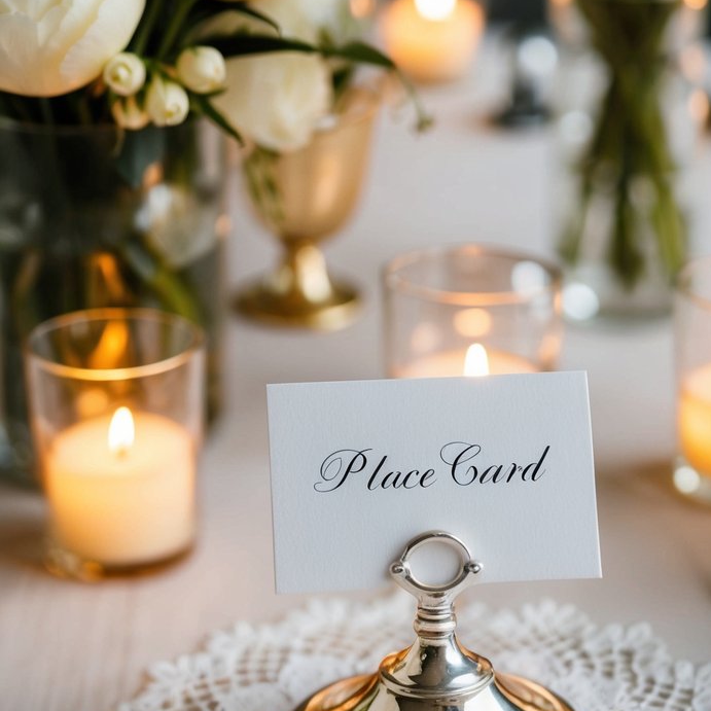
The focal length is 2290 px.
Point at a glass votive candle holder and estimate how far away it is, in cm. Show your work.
Pixel: (117, 436)
Edge pixels: (115, 309), (117, 573)
Size in pixels = √((117 − 115)² + (573 − 309)²) = 264 px
True size ≈ 8.3 cm
Depth = focal length × true size ÷ size in pixels = 2290 × 8.3 ÷ 264 = 72.0 cm
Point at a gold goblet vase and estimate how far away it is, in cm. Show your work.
Pixel: (309, 217)
Edge pixels: (284, 324), (352, 90)
Size in pixels = √((352 − 284)² + (324 − 90)²) = 244 px
True size ≈ 9.5 cm
Depth = focal length × true size ÷ size in pixels = 2290 × 9.5 ÷ 244 = 89.2 cm
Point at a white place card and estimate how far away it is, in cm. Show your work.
Pixel: (431, 476)
Edge pixels: (272, 481), (592, 471)
Size in pixels = √((592 − 272)² + (481 − 471)²) = 320 px
True size ≈ 8.5 cm
Depth = focal length × true size ÷ size in pixels = 2290 × 8.5 ÷ 320 = 60.8 cm
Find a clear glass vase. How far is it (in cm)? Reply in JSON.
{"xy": [626, 137], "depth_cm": 89.8}
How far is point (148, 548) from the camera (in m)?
0.722
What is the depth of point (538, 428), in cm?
61.0
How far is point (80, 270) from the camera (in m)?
0.746
